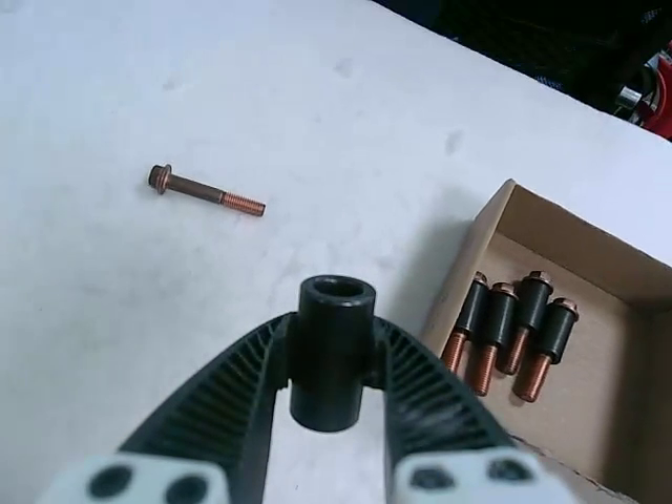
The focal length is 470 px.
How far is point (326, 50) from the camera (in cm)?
41.1
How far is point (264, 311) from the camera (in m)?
0.286
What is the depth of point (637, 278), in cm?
31.7
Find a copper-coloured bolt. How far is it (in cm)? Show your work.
Pixel: (162, 179)
Endpoints: (149, 175), (252, 199)
Apparent size = √((252 - 149)² + (199 - 175)²) = 106 px
Real size ≈ 6.5 cm
Distance from the camera = focal length · real size / apparent size = 470 · 6.5 / 106 = 28.8 cm
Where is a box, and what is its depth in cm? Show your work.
Pixel: (601, 417)
Endpoints: (527, 443), (634, 249)
Apparent size = √((634 - 527)² + (443 - 249)²) = 222 px
Real size ≈ 14.0 cm
Distance from the camera = focal length · real size / apparent size = 470 · 14.0 / 222 = 29.6 cm
